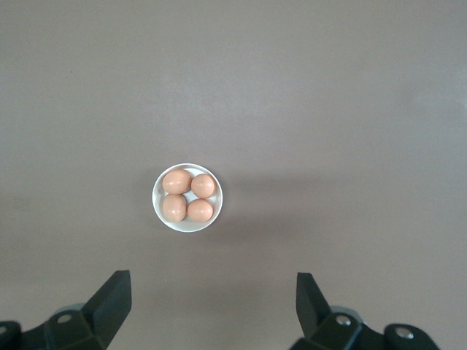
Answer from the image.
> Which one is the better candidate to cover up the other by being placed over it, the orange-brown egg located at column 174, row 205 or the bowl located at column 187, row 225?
the bowl
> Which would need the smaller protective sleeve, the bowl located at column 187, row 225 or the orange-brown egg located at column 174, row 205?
the orange-brown egg
